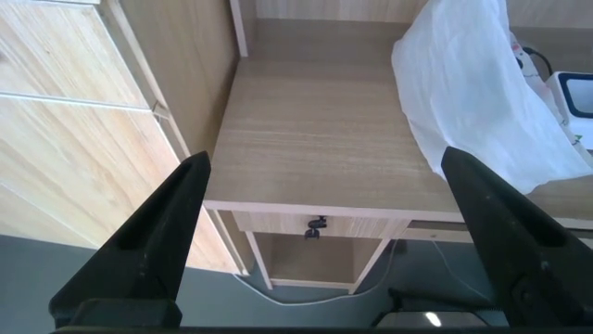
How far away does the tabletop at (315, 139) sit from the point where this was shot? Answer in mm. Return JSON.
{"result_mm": 490}
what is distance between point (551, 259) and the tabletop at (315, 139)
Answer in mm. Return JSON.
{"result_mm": 422}
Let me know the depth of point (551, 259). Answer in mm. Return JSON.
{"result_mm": 76}
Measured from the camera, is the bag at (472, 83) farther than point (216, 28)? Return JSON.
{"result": false}
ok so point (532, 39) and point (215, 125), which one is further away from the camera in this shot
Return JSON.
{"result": "point (532, 39)"}
